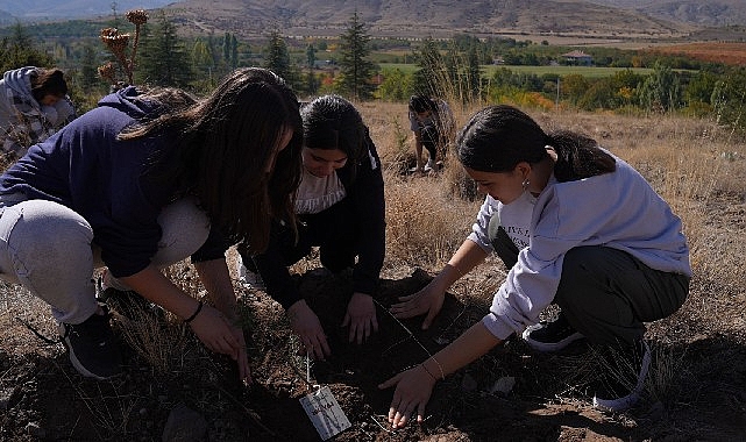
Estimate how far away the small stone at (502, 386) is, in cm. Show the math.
Opposite edges: (492, 385), (514, 385)
Physical size ≈ 7.5 cm
Apparent size = 514 - 492 = 22 px
Focal length ≈ 640 px
Distance from the camera = focal length * physical size / apparent size = 640 * 7.5 / 22 = 218.2 cm
